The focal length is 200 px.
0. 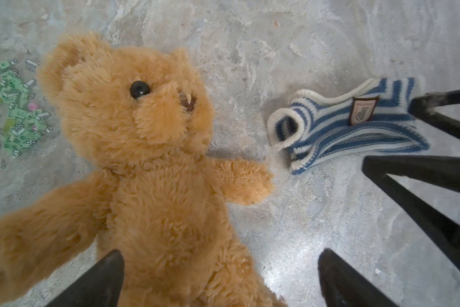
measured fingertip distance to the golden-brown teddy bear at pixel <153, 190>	6.8 cm
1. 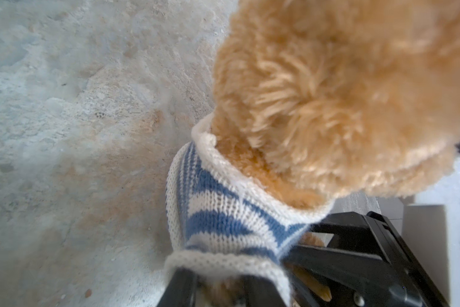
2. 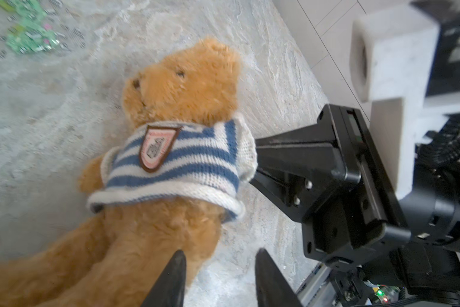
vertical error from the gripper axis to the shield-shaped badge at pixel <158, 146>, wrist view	up 1.9 cm
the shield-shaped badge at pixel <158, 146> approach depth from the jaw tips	7.2 cm
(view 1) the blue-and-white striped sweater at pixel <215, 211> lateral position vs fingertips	left 0.1 cm
